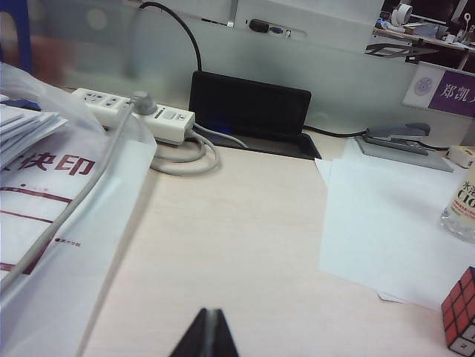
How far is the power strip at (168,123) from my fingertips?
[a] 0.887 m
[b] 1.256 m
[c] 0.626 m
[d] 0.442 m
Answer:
d
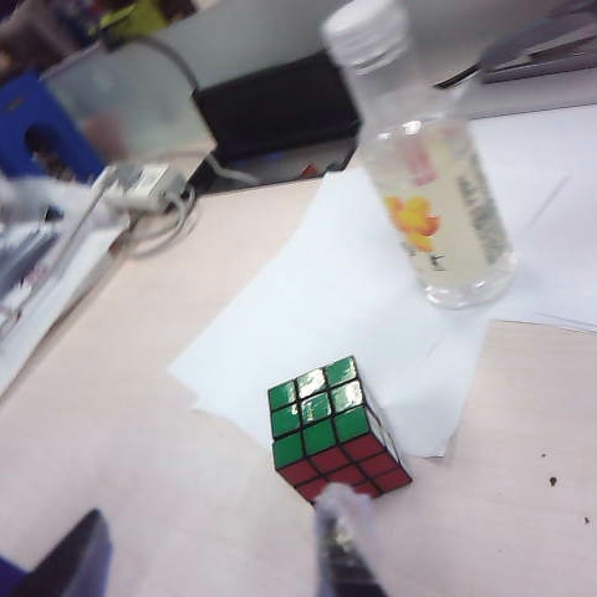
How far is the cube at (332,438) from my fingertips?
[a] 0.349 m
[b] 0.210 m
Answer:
b
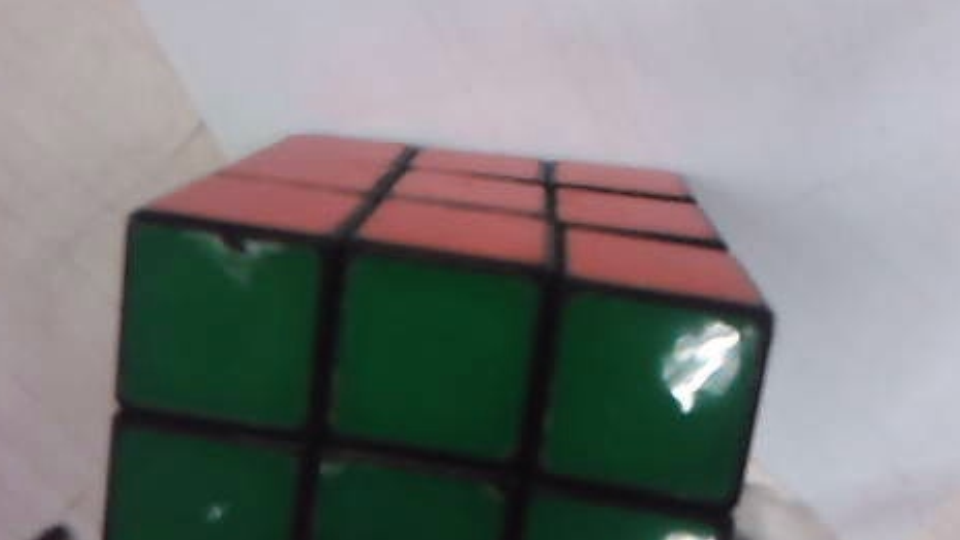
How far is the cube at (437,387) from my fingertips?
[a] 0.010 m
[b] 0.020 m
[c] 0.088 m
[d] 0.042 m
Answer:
b
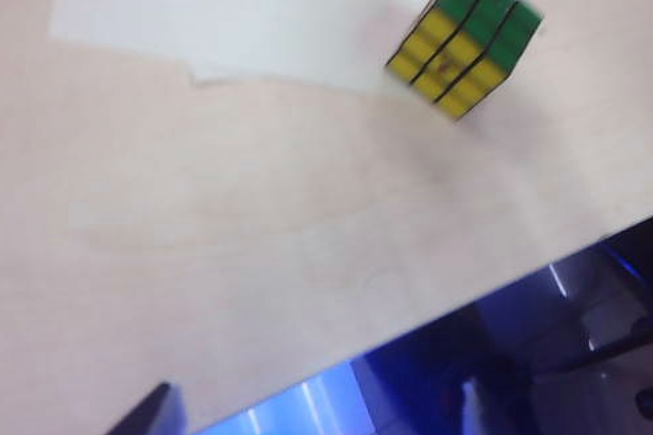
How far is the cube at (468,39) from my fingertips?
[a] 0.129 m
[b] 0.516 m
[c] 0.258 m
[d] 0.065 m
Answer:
c
